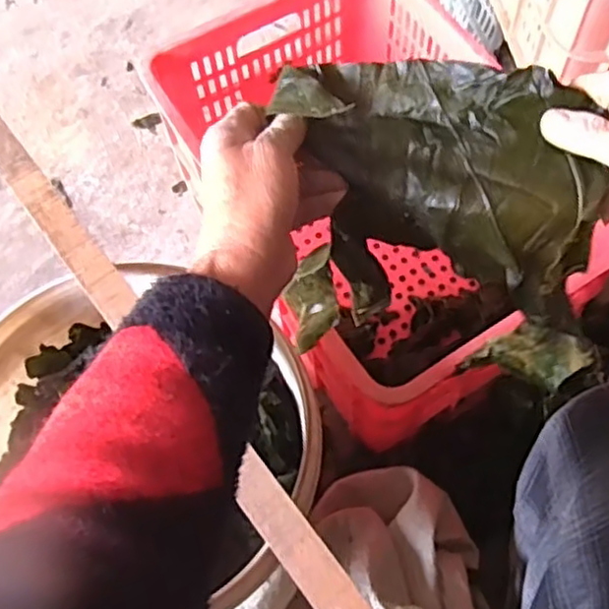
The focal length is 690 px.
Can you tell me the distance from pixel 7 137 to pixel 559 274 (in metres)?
0.47

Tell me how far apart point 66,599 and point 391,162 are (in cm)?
26.8

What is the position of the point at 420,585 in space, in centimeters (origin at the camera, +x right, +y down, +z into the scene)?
(11.7, 28.0, 68.7)

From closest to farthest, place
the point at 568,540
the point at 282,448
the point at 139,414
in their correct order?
the point at 139,414 → the point at 568,540 → the point at 282,448

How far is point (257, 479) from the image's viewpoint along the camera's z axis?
47.2 cm

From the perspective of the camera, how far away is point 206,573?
0.982 feet

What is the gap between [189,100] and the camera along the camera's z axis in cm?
87.4

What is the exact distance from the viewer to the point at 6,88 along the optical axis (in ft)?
3.81

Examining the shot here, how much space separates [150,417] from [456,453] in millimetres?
669

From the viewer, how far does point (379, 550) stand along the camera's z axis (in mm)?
706

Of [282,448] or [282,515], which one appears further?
[282,448]

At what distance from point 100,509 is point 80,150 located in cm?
94.4

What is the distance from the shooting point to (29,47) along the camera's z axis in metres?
1.21

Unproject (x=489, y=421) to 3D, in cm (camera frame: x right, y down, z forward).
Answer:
(24.6, 15.4, 90.2)

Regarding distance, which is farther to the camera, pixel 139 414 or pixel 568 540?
pixel 568 540

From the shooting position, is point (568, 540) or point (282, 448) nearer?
point (568, 540)

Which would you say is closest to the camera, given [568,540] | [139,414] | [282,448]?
[139,414]

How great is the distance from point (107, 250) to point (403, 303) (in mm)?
435

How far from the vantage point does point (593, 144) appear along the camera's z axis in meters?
0.37

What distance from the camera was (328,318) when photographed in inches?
18.88

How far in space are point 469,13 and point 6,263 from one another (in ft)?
2.64

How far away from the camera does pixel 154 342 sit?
305mm

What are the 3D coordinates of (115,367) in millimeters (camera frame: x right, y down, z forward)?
(-80, 27, 302)
